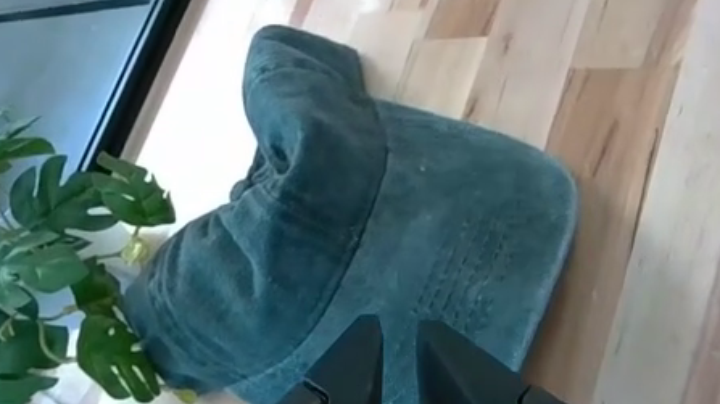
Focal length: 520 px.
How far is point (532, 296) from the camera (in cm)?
18.7
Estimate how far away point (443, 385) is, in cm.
8.2
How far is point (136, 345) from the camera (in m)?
0.261
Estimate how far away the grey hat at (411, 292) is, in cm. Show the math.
Actual size ~ 14.1 cm
Edges: (231, 202), (526, 349)
Size in pixels = sqrt((526 - 231)**2 + (349 - 202)**2) = 330 px
Depth = focal length * actual size / size in pixels = 520 * 14.1 / 330 = 22.2 cm
